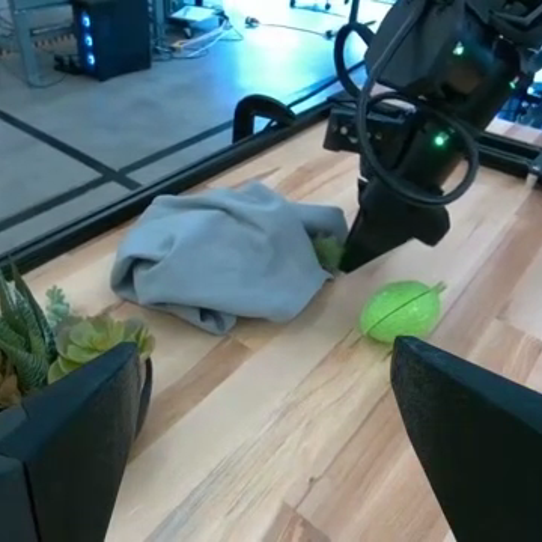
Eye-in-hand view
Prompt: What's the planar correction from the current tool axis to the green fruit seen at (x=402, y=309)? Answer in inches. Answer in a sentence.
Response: The alignment correction needed for the green fruit seen at (x=402, y=309) in the end effector's frame is 5.3 in right and 4.0 in down.

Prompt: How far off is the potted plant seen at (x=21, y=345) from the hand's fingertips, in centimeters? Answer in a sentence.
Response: From the end effector fingertips to the potted plant seen at (x=21, y=345) it is 21.1 cm.

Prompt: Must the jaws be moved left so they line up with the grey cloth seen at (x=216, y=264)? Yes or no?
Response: Yes

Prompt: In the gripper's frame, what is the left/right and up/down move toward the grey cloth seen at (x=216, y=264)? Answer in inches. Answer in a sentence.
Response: The in-plane displacement from the gripper axis to the grey cloth seen at (x=216, y=264) amounts to 0.5 in left and 3.0 in down.

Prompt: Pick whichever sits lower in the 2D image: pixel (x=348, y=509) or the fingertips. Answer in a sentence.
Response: Pixel (x=348, y=509) is lower in the 2D image.

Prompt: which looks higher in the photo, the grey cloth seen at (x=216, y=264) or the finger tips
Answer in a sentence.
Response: In the photo, the grey cloth seen at (x=216, y=264) appears higher than the finger tips.

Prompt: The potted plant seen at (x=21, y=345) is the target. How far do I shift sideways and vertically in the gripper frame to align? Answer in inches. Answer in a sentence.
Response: To center the potted plant seen at (x=21, y=345) on the tool axis, the gripper moves 4.9 in left and 3.1 in down.

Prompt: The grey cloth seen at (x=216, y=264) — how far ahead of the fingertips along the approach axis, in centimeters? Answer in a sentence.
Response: For the fingertips to be even with the grey cloth seen at (x=216, y=264), the arm must advance 29.4 cm.

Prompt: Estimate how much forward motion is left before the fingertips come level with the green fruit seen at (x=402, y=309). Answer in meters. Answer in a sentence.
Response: Depth-wise, along the approach, the green fruit seen at (x=402, y=309) lies in front of the fingers by 0.261 m.

